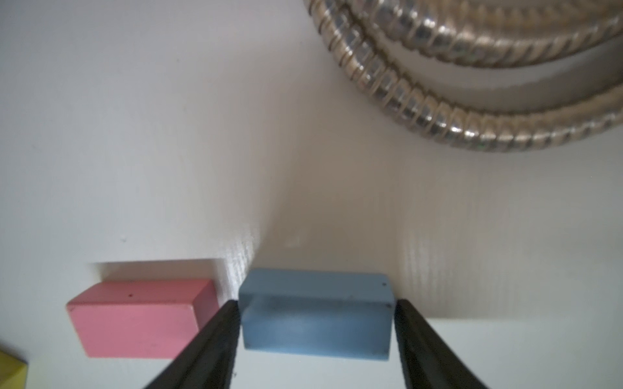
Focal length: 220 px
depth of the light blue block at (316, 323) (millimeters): 85
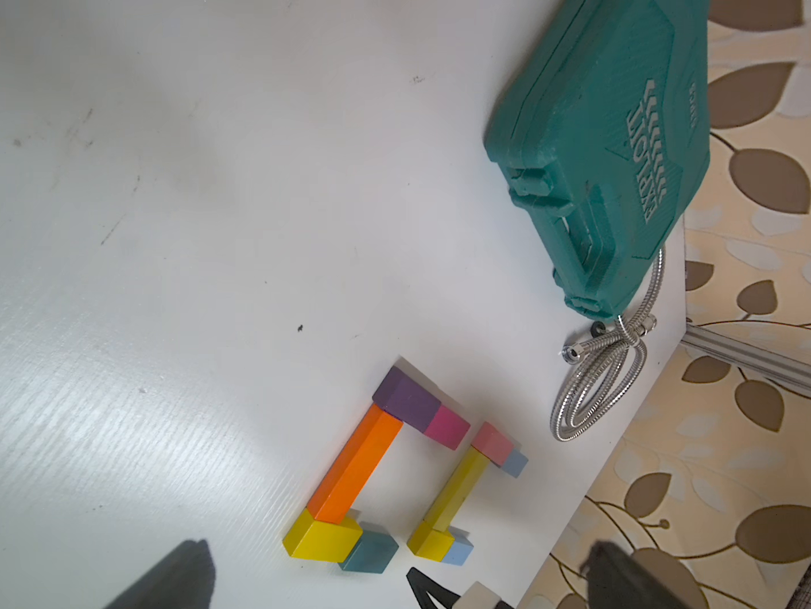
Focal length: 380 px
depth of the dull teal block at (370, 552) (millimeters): 336
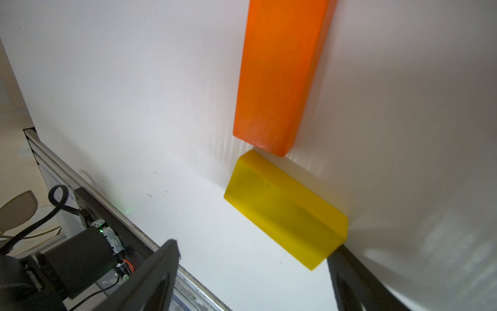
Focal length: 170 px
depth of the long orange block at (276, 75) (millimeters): 69
